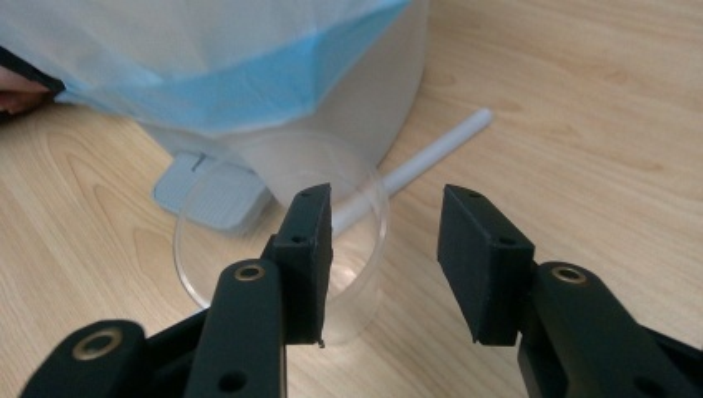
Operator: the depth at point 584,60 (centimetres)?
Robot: 25.3 cm
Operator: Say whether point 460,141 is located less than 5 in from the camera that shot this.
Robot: no
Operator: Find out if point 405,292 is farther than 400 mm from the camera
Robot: no
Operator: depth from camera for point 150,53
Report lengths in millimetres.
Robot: 110 mm
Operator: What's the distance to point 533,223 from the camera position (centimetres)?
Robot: 19.8 cm
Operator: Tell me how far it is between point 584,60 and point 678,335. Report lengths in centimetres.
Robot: 18.5 cm
